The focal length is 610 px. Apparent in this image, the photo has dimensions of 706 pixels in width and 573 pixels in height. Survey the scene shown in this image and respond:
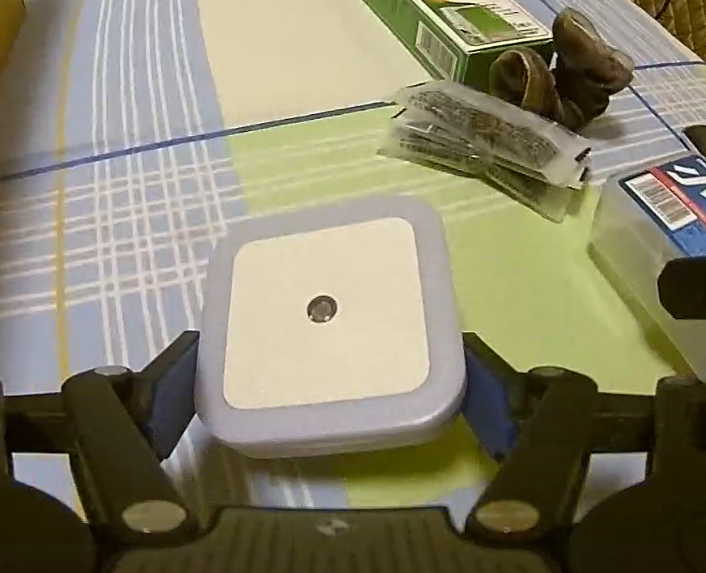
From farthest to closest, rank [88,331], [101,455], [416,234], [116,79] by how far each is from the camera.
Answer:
[116,79] > [88,331] > [416,234] > [101,455]

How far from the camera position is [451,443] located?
179 mm

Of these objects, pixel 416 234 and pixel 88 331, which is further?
pixel 88 331

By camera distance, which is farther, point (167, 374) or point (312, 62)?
point (312, 62)

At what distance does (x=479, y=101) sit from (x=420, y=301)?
142 mm

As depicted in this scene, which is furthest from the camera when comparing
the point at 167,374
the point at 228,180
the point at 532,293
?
the point at 228,180

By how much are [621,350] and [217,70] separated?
227 millimetres

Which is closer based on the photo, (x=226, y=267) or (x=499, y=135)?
(x=226, y=267)

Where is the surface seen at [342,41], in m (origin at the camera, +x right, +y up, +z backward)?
(-0.005, 0.131, -0.307)

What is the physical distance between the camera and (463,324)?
0.206 metres

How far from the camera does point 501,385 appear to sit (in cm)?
11.3

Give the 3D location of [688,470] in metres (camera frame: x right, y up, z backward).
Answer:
(0.043, -0.025, -0.067)

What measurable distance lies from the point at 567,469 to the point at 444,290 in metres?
0.067

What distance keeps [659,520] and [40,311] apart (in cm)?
19.9

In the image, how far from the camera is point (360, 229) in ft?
0.484

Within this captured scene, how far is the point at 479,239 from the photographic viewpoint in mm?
230

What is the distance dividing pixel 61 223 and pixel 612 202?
209 millimetres

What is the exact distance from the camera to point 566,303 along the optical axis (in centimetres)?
21.4

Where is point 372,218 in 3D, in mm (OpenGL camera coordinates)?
(5, 17, -149)

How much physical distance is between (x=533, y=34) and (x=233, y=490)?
0.241 m

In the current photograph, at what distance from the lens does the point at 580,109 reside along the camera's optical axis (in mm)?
258

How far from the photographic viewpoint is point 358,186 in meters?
0.243

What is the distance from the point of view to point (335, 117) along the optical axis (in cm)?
26.8
